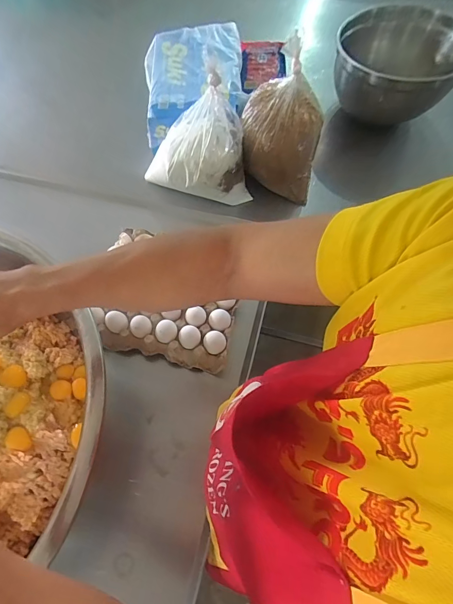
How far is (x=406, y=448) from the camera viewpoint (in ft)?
0.653

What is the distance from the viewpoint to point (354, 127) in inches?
41.23

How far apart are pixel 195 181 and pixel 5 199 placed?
503 mm

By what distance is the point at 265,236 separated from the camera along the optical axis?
0.332 metres

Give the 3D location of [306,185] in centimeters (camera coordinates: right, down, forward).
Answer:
(17.3, -26.7, 87.0)

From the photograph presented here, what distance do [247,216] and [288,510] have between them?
697 mm

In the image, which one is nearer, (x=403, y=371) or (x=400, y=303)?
(x=403, y=371)

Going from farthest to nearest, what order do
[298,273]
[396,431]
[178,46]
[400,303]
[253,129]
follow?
[178,46] → [253,129] → [298,273] → [400,303] → [396,431]

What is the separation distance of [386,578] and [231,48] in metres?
1.134

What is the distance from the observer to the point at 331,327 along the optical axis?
0.335 metres

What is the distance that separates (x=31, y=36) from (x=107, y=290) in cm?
146.9

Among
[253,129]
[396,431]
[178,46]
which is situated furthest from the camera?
[178,46]

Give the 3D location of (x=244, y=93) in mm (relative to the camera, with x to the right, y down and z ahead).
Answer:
(25, -504, 892)

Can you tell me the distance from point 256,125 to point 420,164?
69.8 cm

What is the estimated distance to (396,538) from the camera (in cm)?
17.9

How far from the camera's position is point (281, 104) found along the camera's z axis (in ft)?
2.565

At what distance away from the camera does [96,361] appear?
439 mm

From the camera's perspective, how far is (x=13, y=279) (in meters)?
0.305

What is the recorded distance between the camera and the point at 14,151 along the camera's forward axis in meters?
0.840

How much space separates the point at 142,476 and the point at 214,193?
2.104ft

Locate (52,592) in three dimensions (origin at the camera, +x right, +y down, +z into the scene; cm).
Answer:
(-14.5, 24.2, 23.6)

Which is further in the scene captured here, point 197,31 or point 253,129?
point 197,31

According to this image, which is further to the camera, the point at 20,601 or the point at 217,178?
the point at 217,178
